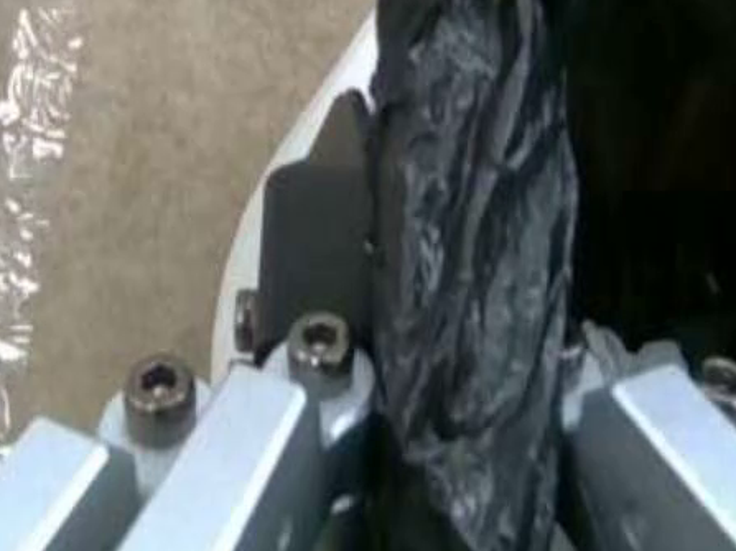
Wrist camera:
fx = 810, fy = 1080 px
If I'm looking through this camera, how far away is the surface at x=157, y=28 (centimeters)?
45.6 cm
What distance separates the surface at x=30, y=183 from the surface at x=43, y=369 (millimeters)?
77 mm
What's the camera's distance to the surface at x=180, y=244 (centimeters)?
42.4 cm
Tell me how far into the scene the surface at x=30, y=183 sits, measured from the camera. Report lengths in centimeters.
41.5 cm
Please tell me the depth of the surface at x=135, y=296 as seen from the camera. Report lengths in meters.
0.411 m
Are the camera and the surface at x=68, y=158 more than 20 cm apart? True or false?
true
